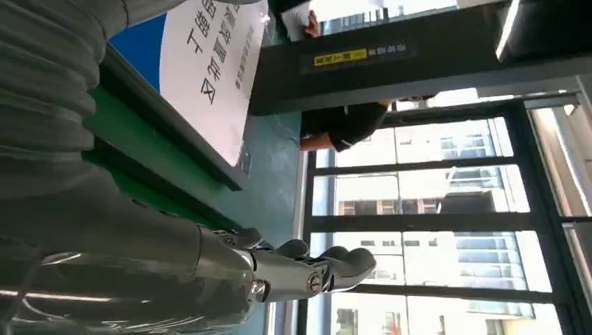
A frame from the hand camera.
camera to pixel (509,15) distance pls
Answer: approximately 0.459 metres
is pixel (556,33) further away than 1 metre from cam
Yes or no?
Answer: no
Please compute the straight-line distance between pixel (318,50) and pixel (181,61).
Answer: approximately 0.298 metres
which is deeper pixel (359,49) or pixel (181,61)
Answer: pixel (359,49)
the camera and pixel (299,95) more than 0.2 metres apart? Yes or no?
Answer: yes
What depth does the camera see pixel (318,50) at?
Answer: approximately 0.581 metres
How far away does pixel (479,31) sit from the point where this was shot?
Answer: approximately 0.471 metres
